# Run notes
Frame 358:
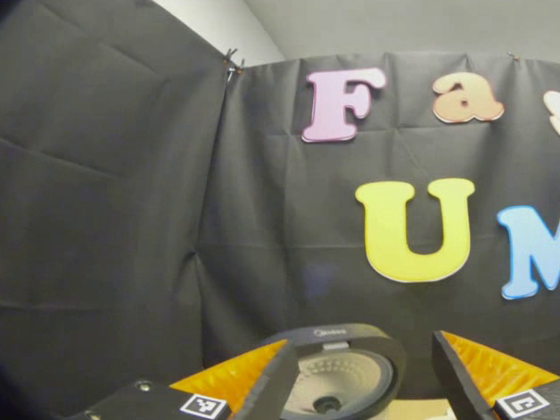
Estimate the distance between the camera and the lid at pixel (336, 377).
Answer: 0.383m.
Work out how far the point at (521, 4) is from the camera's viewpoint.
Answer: 0.981m.
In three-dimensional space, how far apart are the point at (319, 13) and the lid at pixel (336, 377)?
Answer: 2.768m.
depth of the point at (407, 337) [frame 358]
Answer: 0.648m.
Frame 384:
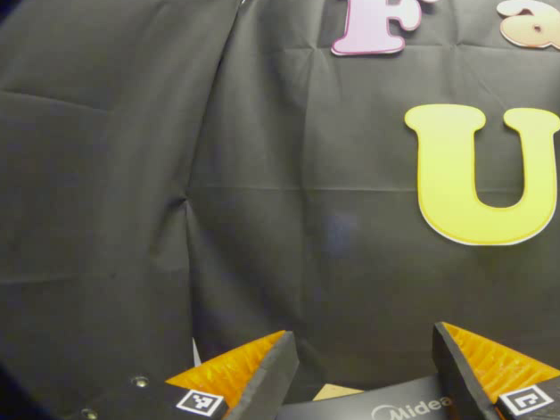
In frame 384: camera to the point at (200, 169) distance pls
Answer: 0.710m.
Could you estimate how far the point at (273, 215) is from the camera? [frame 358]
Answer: 0.907m.
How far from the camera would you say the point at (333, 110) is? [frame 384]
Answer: 0.597m.
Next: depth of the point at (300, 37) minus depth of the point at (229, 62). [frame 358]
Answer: 1.132m.
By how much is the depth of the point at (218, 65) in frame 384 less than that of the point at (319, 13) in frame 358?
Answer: 1.211m.
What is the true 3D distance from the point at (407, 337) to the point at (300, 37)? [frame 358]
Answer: 2.851m.
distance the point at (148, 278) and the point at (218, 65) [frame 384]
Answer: 0.681m.
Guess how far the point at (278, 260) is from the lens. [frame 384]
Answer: 0.628m.
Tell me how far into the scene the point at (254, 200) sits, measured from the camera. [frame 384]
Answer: 0.646m.
